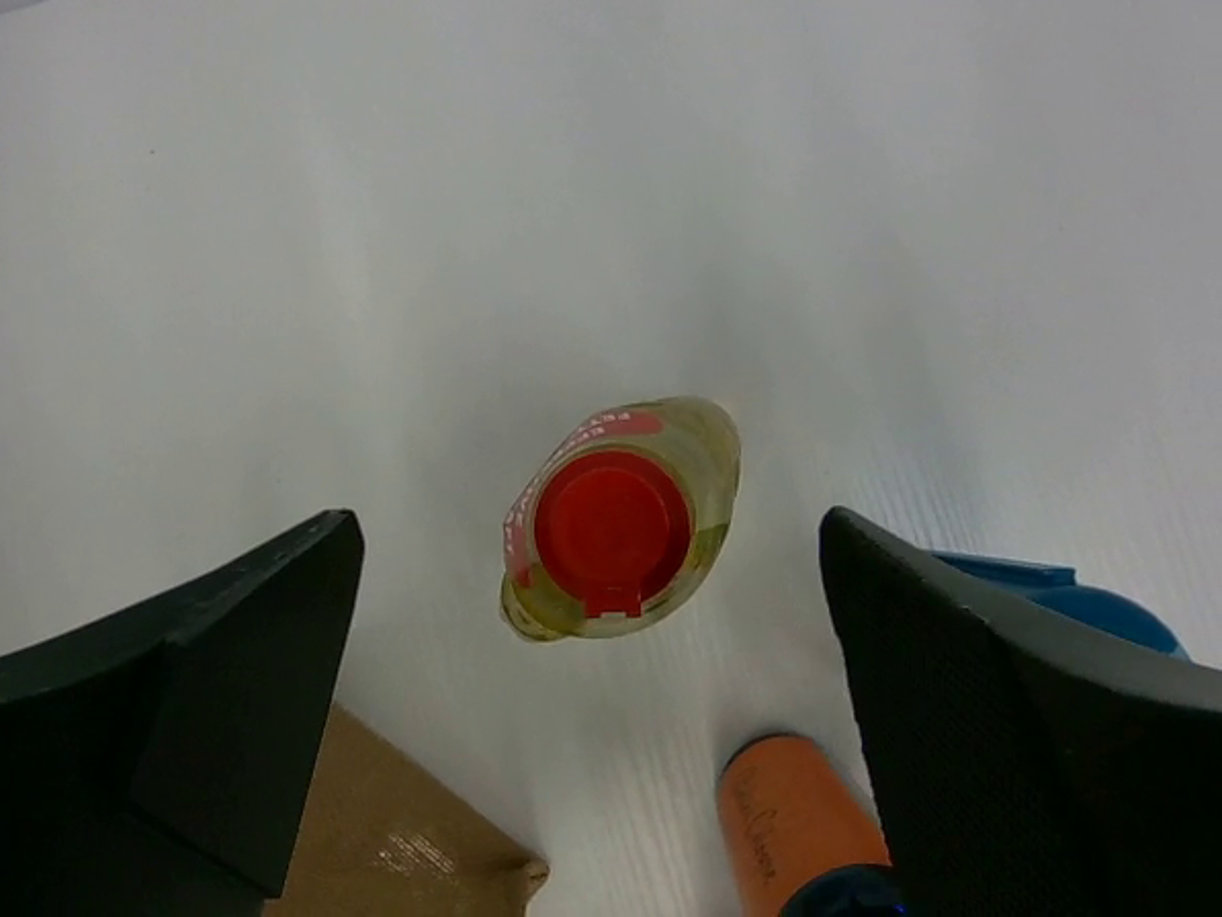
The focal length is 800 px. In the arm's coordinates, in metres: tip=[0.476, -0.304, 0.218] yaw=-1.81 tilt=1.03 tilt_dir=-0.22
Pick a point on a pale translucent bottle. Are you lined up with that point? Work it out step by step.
Pale translucent bottle: at (615, 533)
Where the gripper would land if it went straight down: (582, 530)
Gap right in the image ≈ 0.006 m
Gap up in the image ≈ -0.001 m
Image right, in the arm's axes = (cos(yaw), sin(yaw)) = (cos(-1.81), sin(-1.81)) = (-0.237, -0.972)
Image up, in the arm's axes = (-sin(yaw), cos(yaw)) = (0.972, -0.237)
Move = gap right × image right + gap up × image up = 0.006 × (-0.237, -0.972) + (-0.001) × (0.972, -0.237) = (-0.002, -0.006) m
New position = tip + move = (0.476, -0.304) + (-0.002, -0.006) = (0.474, -0.310) m
Length of the move = √((-0.002)² + (-0.006)²) = 0.006 m
Lined up (within 0.02 m)? 0.006 < 0.02, so yes
